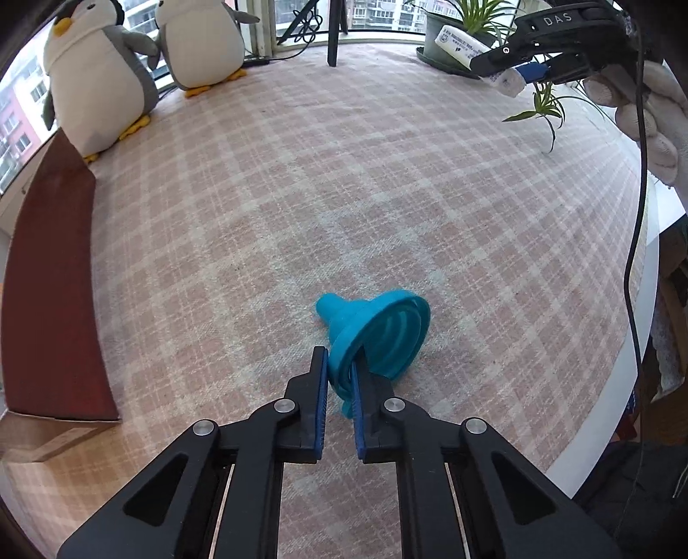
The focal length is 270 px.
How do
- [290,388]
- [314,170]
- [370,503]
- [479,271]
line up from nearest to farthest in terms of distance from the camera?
[290,388] → [370,503] → [479,271] → [314,170]

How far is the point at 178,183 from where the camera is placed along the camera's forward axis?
8.18 inches

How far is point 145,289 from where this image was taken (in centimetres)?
16.6

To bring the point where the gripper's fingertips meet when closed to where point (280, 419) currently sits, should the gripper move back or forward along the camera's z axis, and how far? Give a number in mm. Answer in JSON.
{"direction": "back", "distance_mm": 59}

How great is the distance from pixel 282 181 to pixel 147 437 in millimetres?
227

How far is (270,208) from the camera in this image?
0.197m

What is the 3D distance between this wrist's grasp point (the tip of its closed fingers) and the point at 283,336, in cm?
4.5

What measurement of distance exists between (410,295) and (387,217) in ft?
0.335

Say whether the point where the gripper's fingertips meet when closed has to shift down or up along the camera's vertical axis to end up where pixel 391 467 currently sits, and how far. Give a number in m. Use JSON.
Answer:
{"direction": "down", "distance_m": 0.075}

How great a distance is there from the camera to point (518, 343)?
0.163 metres

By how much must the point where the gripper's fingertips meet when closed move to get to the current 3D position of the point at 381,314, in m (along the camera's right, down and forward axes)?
(0.018, -0.023, -0.022)

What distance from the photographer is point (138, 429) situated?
125mm

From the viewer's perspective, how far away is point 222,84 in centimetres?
29.6

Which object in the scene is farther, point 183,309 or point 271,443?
point 183,309

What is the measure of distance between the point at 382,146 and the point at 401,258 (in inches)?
5.02

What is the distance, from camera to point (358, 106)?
0.265 m

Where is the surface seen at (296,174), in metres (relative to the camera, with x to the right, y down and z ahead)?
(-0.036, -0.096, 0.213)

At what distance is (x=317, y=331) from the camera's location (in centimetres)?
16.2

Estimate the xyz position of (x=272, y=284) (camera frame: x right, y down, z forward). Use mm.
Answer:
(-44, -1, 173)

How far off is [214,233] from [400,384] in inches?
6.75

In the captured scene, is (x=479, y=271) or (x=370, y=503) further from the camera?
(x=479, y=271)

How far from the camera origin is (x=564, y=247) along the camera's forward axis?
20.3cm

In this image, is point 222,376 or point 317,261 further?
point 317,261

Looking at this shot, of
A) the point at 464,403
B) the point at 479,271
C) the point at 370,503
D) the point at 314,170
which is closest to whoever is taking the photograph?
the point at 370,503

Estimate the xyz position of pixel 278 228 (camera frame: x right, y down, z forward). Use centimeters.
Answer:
(-4.5, -4.2, 19.0)

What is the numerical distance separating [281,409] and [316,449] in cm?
1.7

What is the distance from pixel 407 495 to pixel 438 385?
0.117 meters
